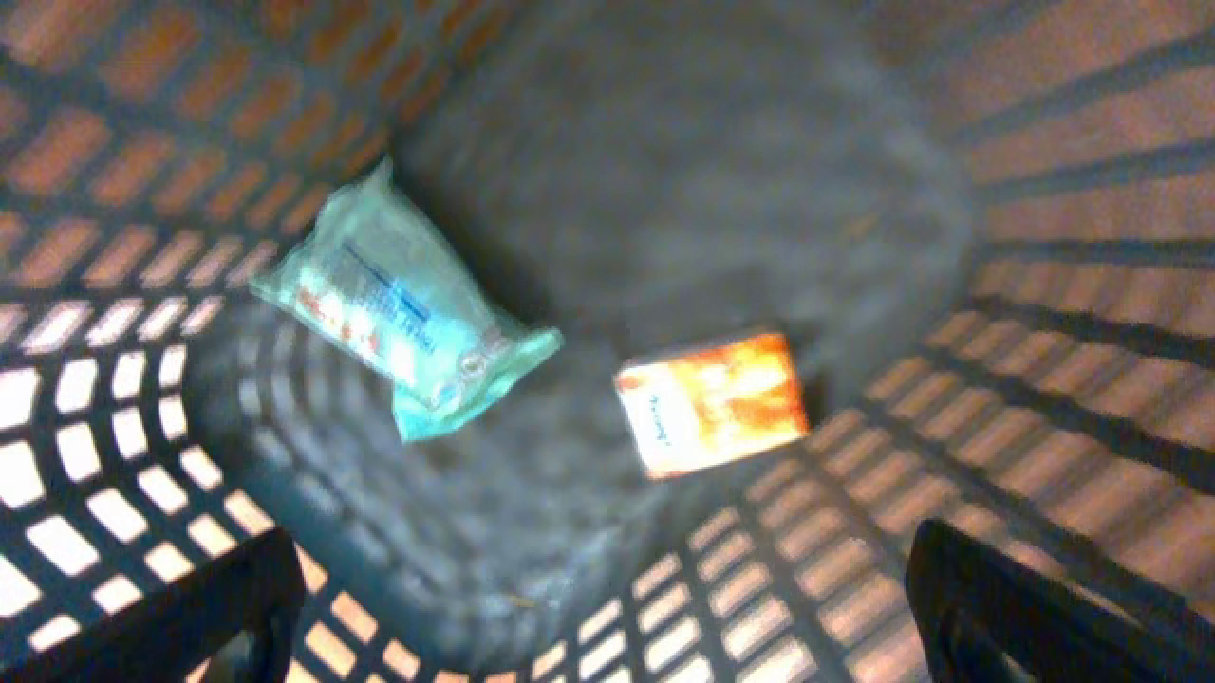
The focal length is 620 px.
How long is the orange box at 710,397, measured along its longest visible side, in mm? My estimate is 78mm.
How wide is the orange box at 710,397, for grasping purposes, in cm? Around 5.5cm, I'd say.
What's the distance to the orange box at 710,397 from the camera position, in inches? Approximately 11.0in.
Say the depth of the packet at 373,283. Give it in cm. Around 25.8cm.
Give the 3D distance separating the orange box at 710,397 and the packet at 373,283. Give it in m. I'd say 0.155m.
